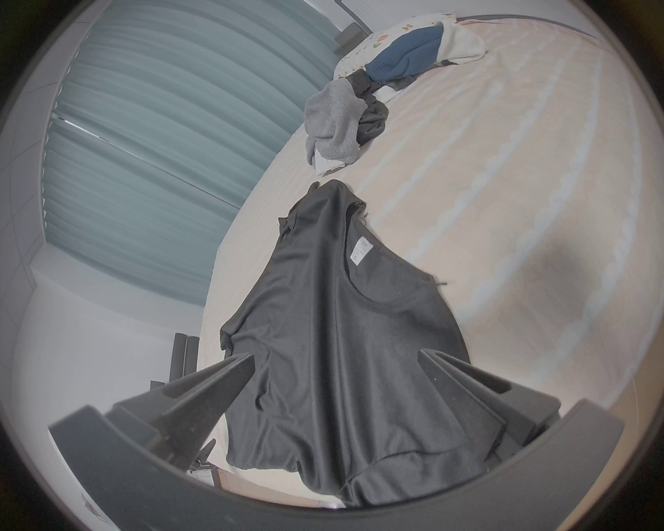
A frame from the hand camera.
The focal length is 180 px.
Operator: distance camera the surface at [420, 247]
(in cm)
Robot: 17.4 centimeters.
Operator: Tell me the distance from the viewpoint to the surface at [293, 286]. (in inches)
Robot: 12.0 inches.
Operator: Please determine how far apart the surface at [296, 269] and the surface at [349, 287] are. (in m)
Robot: 0.130 meters.
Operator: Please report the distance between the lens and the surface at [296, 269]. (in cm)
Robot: 31.4 centimeters.
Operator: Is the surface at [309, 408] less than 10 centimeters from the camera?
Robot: No.
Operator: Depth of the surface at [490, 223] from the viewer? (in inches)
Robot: 5.0 inches.
